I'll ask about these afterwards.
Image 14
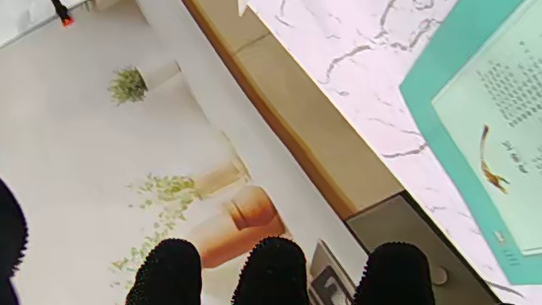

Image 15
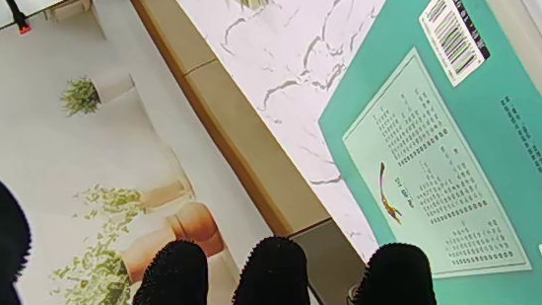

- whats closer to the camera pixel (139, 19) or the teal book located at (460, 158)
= teal book located at (460, 158)
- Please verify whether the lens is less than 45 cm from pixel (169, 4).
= no
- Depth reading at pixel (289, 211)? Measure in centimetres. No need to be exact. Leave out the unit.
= 70
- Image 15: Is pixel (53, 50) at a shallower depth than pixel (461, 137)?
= no
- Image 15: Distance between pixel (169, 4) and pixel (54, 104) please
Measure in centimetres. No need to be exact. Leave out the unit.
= 29
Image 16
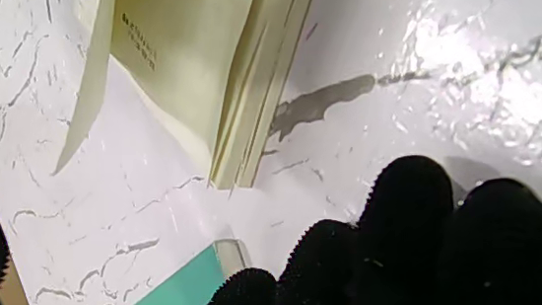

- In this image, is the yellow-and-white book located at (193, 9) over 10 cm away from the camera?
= yes
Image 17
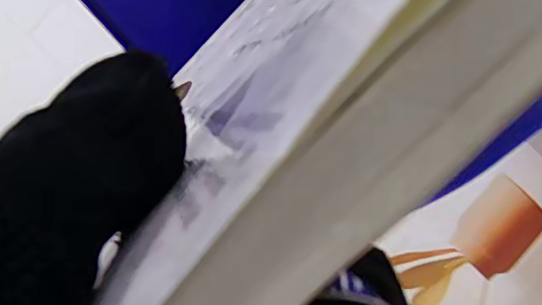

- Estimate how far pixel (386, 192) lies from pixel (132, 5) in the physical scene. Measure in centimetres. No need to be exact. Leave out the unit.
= 22
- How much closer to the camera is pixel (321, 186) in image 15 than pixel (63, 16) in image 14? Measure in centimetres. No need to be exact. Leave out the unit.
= 66
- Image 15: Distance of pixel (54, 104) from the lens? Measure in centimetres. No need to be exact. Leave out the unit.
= 95
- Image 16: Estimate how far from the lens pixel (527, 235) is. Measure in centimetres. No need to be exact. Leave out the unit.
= 7
